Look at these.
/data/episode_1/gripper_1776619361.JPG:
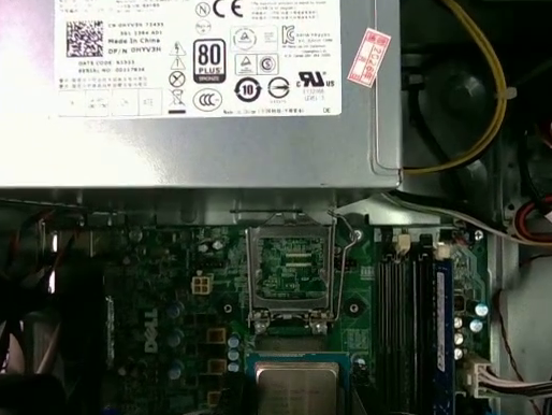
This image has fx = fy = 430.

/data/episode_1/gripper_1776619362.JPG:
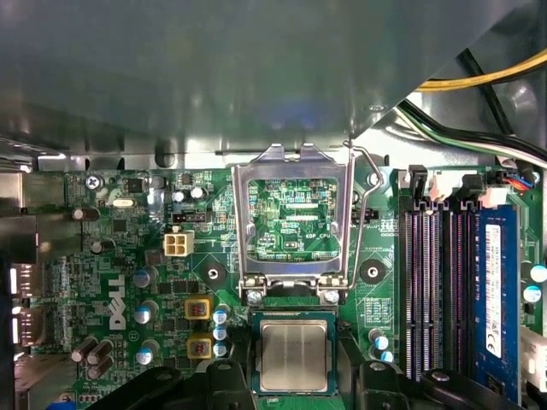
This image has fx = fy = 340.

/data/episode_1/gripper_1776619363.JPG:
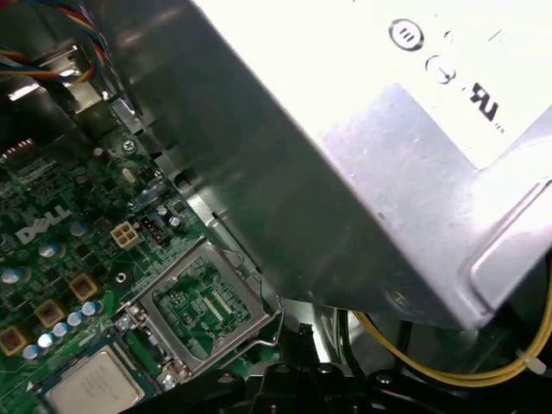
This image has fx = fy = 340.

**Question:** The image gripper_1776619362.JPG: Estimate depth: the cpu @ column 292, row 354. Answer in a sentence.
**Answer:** The z-distance from the camera to the cpu @ column 292, row 354 is 150 mm.

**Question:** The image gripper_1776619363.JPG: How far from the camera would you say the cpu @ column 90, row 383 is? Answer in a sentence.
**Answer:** Measured from the camera, the cpu @ column 90, row 383 is 155 mm away.

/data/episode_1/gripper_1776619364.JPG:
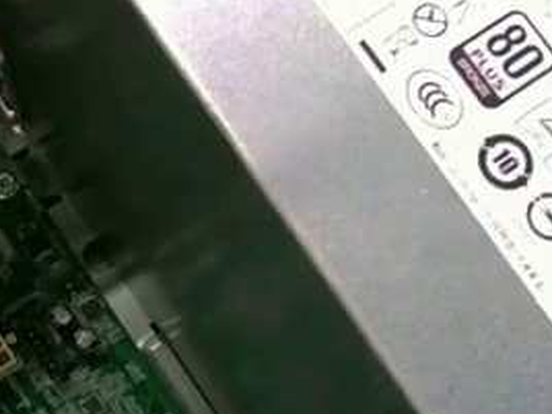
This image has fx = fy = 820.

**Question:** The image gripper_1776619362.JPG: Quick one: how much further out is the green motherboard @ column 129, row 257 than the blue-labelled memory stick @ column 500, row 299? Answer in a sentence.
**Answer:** The additional distance from the camera to the green motherboard @ column 129, row 257, beyond the blue-labelled memory stick @ column 500, row 299, is 26 mm.

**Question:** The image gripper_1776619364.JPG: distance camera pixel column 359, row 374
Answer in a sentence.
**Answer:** From the look of it, pixel column 359, row 374 is 101 mm from the camera.

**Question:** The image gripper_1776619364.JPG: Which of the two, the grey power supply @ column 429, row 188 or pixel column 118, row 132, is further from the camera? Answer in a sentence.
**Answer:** As for the grey power supply @ column 429, row 188 and pixel column 118, row 132, the farther away is pixel column 118, row 132.

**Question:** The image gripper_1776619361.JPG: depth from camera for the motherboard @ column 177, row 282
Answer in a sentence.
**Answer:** The motherboard @ column 177, row 282 sits 252 mm from the camera.

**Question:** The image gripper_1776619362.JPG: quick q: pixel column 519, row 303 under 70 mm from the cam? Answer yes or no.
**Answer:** no

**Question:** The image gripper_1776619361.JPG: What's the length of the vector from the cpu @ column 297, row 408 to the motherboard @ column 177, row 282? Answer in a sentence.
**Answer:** Between the cpu @ column 297, row 408 and the motherboard @ column 177, row 282, the distance is 128 mm.

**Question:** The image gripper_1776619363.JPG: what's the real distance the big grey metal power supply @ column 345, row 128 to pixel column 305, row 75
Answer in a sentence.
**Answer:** The straight-line distance between the big grey metal power supply @ column 345, row 128 and pixel column 305, row 75 is 11 mm.

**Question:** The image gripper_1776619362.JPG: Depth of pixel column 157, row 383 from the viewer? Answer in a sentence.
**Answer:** Pixel column 157, row 383 appears at a camera distance of 98 mm.

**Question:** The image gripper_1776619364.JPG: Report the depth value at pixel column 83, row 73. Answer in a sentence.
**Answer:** Relative to the camera, pixel column 83, row 73 sits at a depth of 139 mm.

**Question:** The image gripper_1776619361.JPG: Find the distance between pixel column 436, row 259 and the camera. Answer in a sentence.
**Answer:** The range from the camera to pixel column 436, row 259 is 237 mm.

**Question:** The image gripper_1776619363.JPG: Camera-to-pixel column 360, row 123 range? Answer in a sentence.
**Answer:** The z-distance from the camera to pixel column 360, row 123 is 52 mm.

